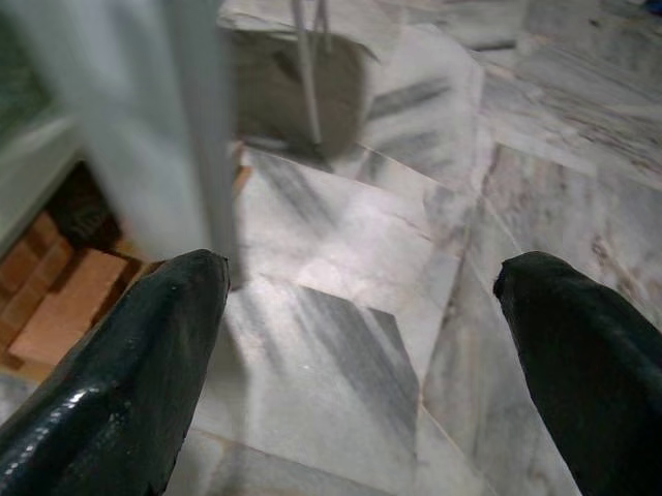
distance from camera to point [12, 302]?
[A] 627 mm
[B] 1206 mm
[A]
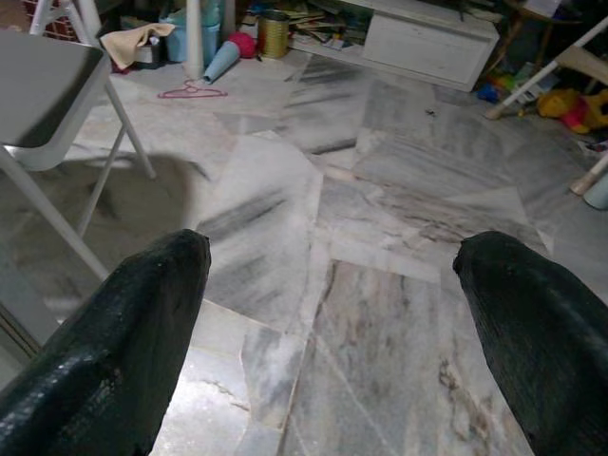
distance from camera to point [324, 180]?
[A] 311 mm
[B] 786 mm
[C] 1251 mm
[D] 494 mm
[C]
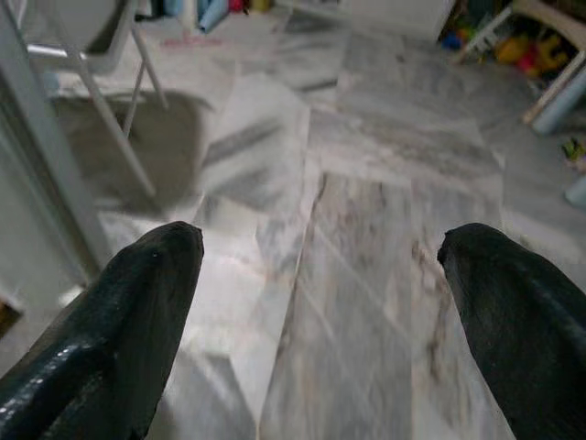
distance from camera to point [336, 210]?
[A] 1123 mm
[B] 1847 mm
[A]
